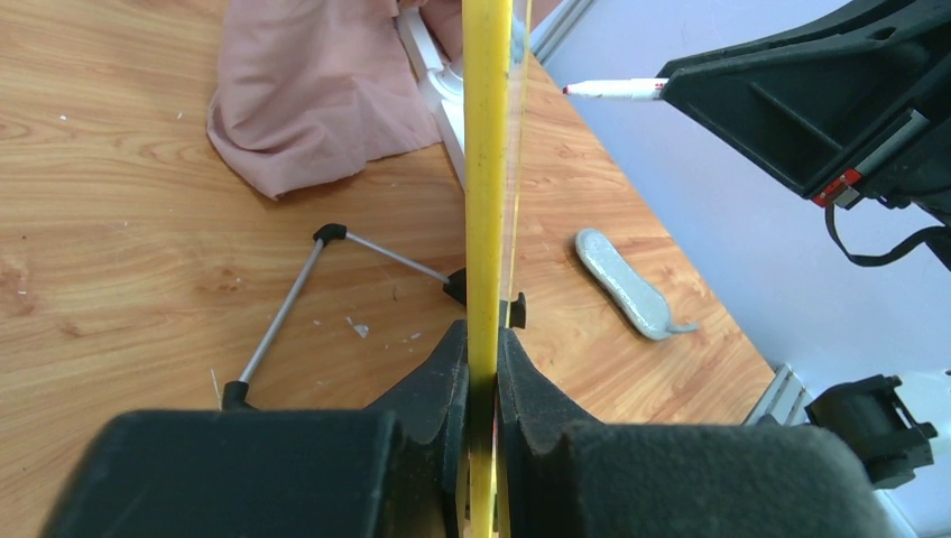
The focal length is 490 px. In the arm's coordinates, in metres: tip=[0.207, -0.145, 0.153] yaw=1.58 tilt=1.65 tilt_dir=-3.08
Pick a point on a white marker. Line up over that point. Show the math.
White marker: at (635, 89)
Going straight down, the gripper lands at: (309, 491)
Error right in the image ≈ 0.040 m
Error up in the image ≈ 0.120 m
Image right, in the arm's axes = (cos(yaw), sin(yaw)) = (cos(1.58), sin(1.58)) = (-0.009, 1.000)
Image up, in the arm's axes = (-sin(yaw), cos(yaw)) = (-1.000, -0.009)
Move = error right × image right + error up × image up = 0.040 × (-0.009, 1.000) + 0.120 × (-1.000, -0.009) = (-0.120, 0.039) m
Target = tip + move = (0.207, -0.145) + (-0.120, 0.039) = (0.087, -0.106) m
Distance to move = √((-0.120)² + 0.039²) = 0.126 m
Lined up before moving (within 0.02 m)? 0.126 ≥ 0.02, so no
